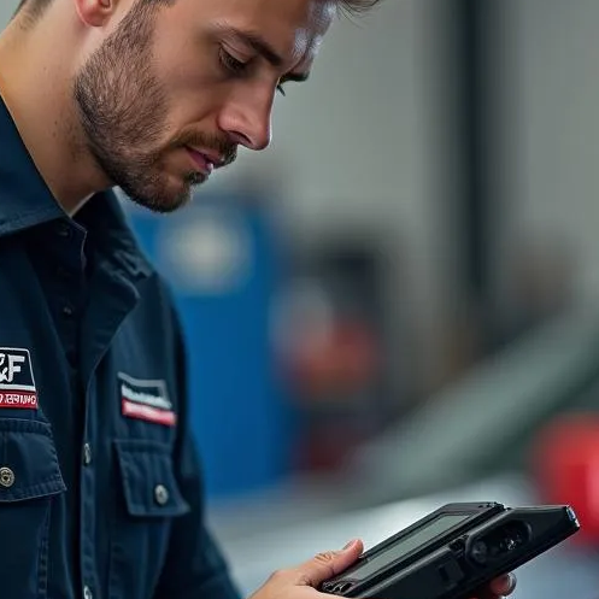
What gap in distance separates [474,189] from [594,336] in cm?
659

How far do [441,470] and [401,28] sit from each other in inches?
286

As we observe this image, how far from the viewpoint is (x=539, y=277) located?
984 centimetres

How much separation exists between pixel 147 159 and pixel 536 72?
9.37m

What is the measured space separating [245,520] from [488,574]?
297 cm

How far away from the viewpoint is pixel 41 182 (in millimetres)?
1529

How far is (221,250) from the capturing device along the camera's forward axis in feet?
31.0

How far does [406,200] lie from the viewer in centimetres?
1103

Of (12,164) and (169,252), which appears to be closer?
(12,164)

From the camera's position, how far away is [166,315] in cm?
182

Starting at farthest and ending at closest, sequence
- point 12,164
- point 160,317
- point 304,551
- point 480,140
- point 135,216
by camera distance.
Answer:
point 480,140 > point 135,216 > point 304,551 > point 160,317 > point 12,164

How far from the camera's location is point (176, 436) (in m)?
1.79

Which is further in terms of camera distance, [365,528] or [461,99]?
[461,99]

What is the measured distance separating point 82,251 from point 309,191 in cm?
933

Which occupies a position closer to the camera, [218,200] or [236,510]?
[236,510]

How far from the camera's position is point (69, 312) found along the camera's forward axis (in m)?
1.56

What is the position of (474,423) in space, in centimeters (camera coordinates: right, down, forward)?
(44, 31, 432)

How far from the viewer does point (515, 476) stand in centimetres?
398

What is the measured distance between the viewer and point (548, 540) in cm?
136

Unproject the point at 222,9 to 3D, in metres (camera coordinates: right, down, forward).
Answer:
(-0.07, -0.25, 1.49)

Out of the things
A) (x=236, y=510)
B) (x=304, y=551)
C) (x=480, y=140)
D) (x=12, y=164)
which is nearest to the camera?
(x=12, y=164)

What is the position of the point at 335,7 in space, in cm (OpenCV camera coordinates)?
(3, -27, 162)

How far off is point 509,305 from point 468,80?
5.63 ft
